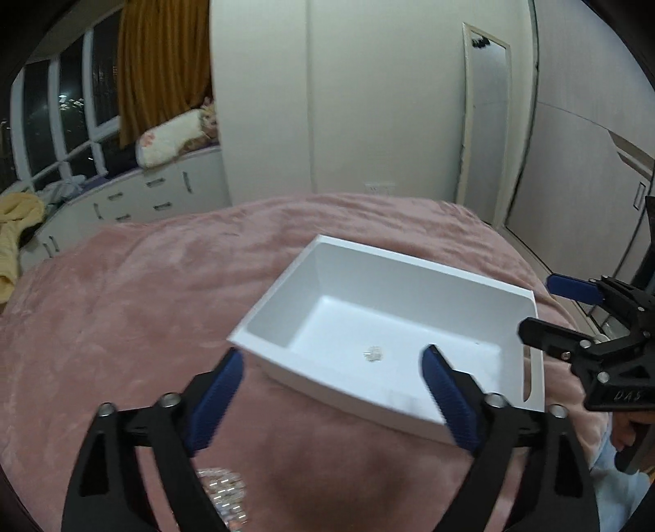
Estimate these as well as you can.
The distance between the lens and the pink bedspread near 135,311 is 13 inches.
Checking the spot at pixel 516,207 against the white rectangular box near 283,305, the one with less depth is the white rectangular box near 283,305.
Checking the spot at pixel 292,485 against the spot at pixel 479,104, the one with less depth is the spot at pixel 292,485.
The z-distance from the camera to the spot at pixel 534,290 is 13 inches.
